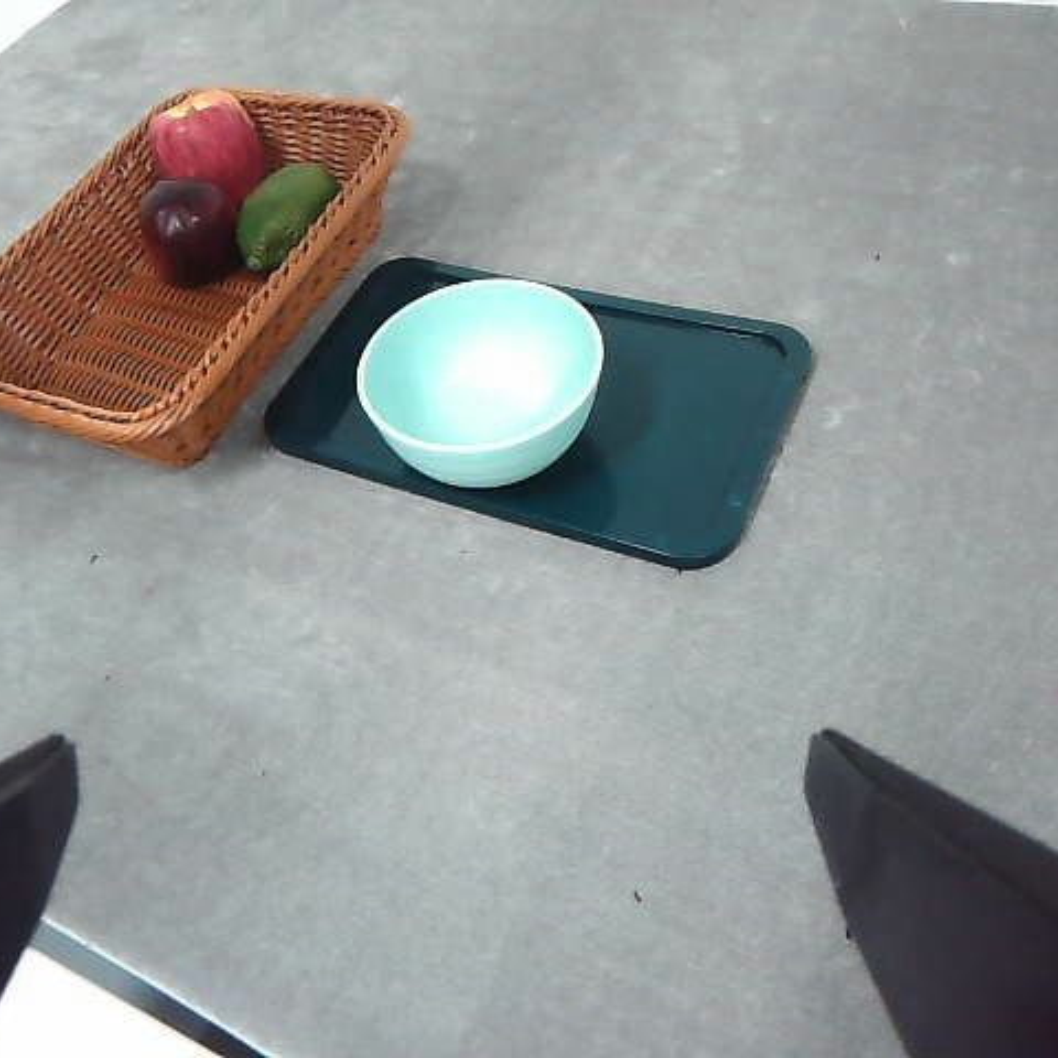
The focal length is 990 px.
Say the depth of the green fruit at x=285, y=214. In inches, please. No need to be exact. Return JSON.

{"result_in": 23}

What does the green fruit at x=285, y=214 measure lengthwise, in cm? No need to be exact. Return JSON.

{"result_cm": 8}

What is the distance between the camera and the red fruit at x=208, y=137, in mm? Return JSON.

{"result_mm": 621}

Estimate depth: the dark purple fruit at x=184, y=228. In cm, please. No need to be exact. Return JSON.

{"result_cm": 59}

